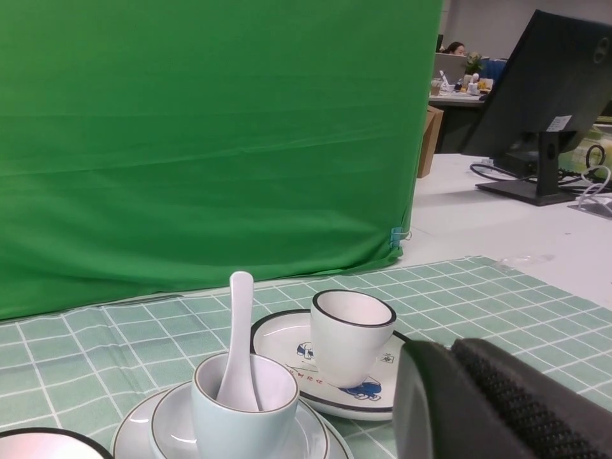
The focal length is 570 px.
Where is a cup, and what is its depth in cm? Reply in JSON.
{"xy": [350, 316], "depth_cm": 56.1}
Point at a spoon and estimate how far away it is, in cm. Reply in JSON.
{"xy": [237, 396], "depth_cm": 41.5}
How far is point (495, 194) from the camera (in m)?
1.384
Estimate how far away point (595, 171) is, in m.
1.493
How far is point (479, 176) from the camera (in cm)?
155.4
